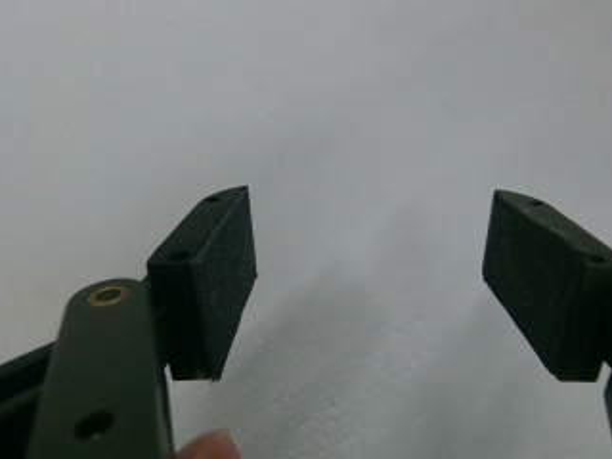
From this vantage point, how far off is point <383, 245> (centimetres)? Around 14 centimetres
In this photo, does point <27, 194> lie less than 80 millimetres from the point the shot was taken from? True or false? False
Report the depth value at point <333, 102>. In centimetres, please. Around 18 centimetres
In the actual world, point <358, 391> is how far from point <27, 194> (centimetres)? Around 14 centimetres
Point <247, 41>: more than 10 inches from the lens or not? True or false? False
